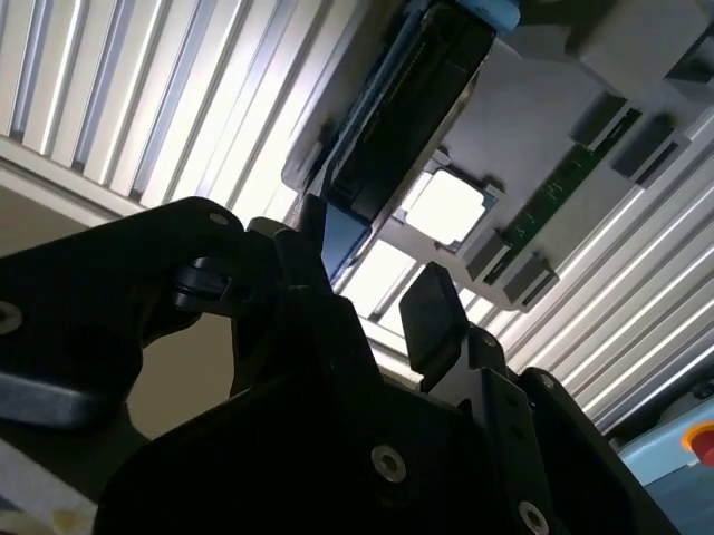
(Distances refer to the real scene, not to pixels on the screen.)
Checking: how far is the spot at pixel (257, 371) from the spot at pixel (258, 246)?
3.1 centimeters
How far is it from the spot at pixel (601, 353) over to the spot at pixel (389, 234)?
21.8 centimeters
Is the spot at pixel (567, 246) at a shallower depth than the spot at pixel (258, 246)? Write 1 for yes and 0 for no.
0
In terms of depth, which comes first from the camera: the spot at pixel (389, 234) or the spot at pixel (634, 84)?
the spot at pixel (634, 84)
